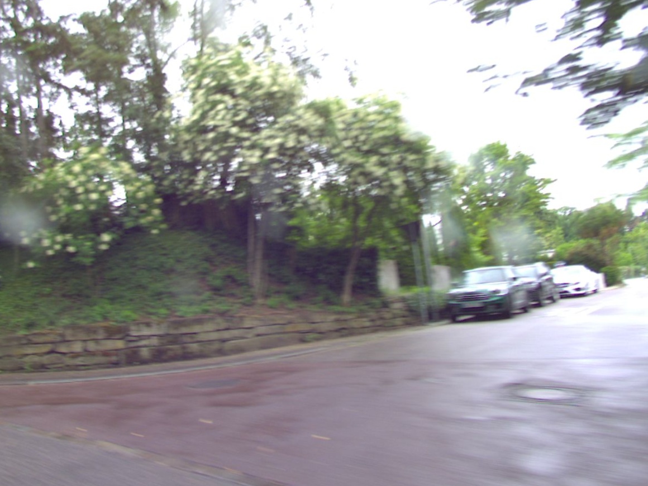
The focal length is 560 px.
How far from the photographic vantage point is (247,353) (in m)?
12.0

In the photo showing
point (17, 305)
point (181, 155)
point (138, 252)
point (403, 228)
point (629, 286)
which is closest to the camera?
point (17, 305)

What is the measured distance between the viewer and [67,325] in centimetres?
1056

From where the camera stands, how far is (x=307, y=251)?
16872 mm

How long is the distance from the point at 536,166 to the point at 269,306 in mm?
39686

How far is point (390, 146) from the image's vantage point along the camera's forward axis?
15.5 metres

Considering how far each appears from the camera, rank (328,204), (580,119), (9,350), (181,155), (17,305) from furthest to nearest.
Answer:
(328,204) > (181,155) > (17,305) > (9,350) > (580,119)

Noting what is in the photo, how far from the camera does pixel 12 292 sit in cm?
1246

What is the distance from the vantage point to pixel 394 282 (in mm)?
19951

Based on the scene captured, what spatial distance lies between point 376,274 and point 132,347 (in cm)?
811

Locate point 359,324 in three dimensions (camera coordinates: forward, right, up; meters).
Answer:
(14.67, 0.89, -2.05)

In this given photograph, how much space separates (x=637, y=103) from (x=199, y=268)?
9.40m

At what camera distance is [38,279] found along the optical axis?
12815 millimetres

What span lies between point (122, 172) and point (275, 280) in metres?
5.38

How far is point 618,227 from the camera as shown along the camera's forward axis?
41.3 metres

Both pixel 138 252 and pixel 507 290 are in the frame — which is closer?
pixel 138 252

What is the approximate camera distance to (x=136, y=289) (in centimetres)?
1230

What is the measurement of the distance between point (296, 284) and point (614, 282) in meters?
32.9

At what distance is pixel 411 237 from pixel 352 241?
4433mm

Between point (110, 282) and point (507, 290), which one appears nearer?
point (110, 282)

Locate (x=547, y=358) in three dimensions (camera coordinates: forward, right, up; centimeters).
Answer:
(812, 301, -155)

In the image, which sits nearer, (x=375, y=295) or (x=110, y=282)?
(x=110, y=282)

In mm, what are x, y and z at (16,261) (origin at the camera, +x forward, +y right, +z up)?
(13856, -8167, -463)
